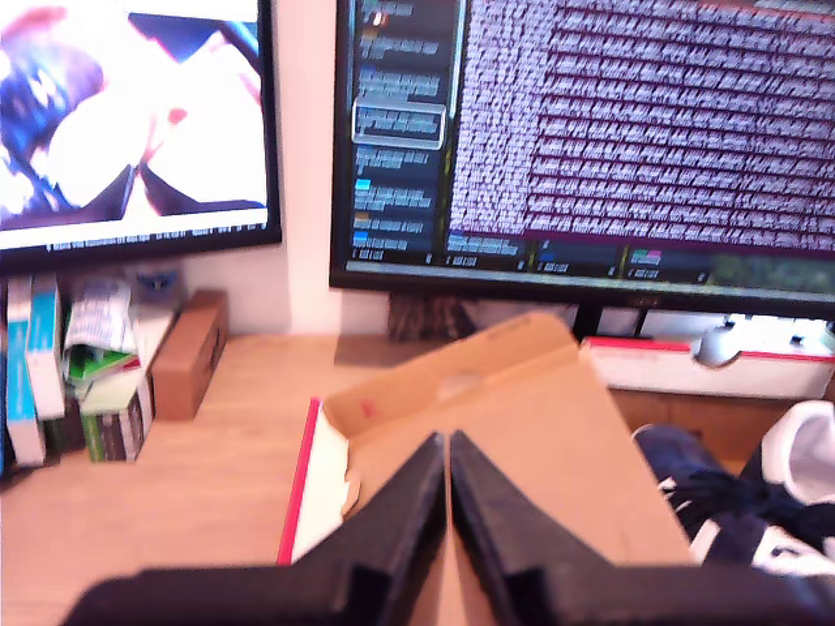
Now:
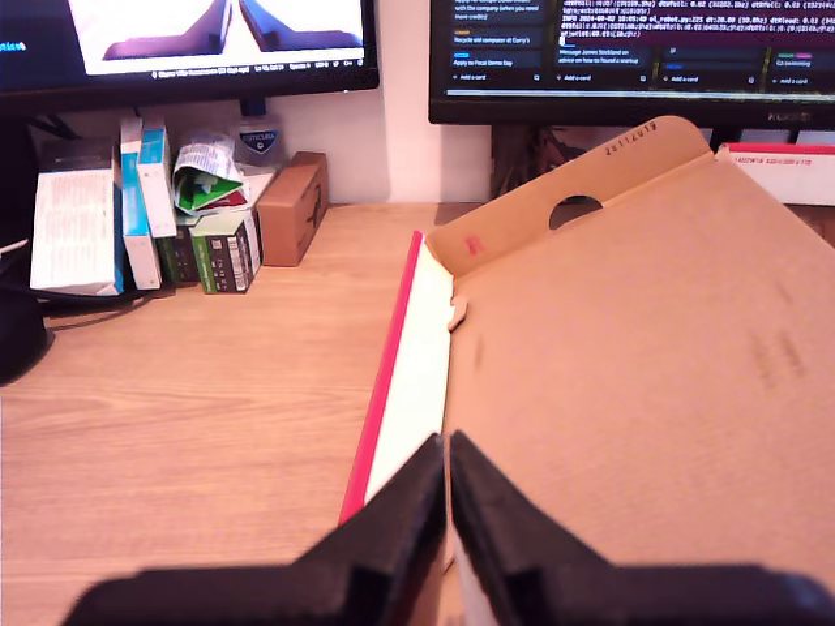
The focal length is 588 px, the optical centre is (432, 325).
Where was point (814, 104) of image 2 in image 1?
[662, 294]
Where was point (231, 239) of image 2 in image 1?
[123, 413]
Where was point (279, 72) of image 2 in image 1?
[181, 238]
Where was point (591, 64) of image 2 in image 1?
[476, 252]
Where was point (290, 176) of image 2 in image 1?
[188, 326]
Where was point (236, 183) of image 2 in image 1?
[131, 352]
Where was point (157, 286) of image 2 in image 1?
[40, 463]
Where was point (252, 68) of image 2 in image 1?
[153, 236]
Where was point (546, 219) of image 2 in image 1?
[435, 390]
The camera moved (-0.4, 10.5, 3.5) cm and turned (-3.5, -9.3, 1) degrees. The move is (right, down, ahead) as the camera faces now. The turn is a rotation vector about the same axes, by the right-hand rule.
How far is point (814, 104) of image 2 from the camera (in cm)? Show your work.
In image 1: (662, 294)
Lens distortion: small
Without the rotation = (662, 294) rotated by (3.5, 9.3, -1) degrees = (781, 248)
Shift in y = 248 - 104 = 144 px
Pixels from centre = 248 - 325 = -77 px
Depth = (focal length · move down - pixels from centre · move ahead) / shift = (588 · 10.5 - (-77) · 3.5) / 144 = (6174 - (-269.5)) / 144 = 6443.5 / 144 = 44.7 cm
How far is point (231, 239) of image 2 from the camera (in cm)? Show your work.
In image 1: (123, 413)
Lens distortion: small
Without the rotation = (123, 413) rotated by (3.5, 9.3, -1) degrees = (239, 376)
Shift in y = 376 - 239 = 137 px
Pixels from centre = 376 - 325 = 51 px
Depth = (focal length · move down - pixels from centre · move ahead) / shift = (588 · 10.5 - 51 · 3.5) / 137 = (6174 - 178.5) / 137 = 5995.5 / 137 = 43.8 cm
